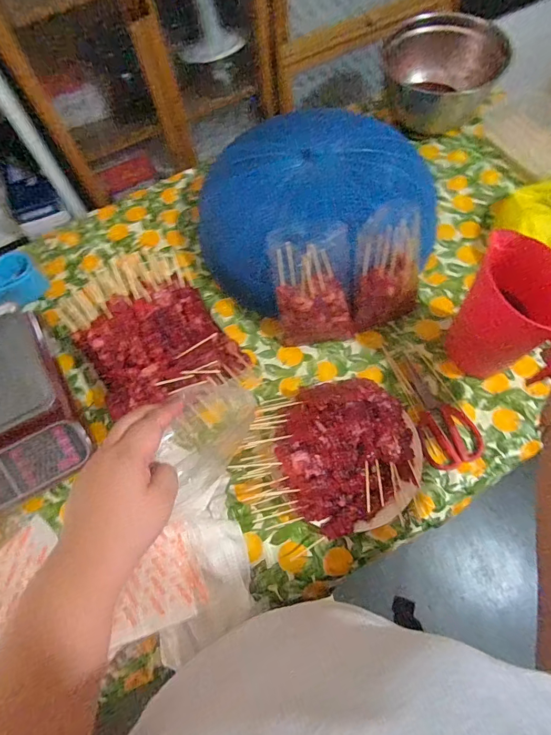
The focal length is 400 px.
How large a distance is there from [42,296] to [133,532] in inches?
28.60

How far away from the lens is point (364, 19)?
3.505ft

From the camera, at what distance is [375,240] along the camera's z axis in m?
0.640

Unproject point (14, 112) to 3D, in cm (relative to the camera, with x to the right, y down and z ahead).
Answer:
(-54.0, -52.8, 83.5)

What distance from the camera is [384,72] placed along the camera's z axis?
3.075 feet

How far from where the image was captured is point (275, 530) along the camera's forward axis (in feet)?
2.157

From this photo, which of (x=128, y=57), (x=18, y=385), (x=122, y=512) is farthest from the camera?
(x=128, y=57)

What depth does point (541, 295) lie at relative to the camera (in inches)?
22.88

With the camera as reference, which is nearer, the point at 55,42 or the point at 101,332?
the point at 101,332

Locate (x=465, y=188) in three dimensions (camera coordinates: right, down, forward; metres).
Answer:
(0.424, -0.401, 0.901)

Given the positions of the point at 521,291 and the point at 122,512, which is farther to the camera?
the point at 521,291

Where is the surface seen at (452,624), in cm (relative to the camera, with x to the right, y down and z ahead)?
(51.7, 75.2, 117.6)

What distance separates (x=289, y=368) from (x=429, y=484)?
0.313 m

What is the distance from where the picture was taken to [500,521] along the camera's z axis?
1.245 metres

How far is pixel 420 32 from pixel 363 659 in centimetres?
114.4

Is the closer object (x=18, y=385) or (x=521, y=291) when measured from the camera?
(x=521, y=291)

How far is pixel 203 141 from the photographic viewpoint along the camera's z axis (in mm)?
1172

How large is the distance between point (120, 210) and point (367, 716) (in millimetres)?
989

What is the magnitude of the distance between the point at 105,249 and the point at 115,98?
39.0cm

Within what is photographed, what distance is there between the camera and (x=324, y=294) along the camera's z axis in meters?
0.696

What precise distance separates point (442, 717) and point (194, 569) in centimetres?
45.5

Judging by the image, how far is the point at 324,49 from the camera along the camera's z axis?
1075mm

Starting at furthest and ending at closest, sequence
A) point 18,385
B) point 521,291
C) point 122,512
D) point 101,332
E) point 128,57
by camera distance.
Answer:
1. point 128,57
2. point 18,385
3. point 101,332
4. point 521,291
5. point 122,512
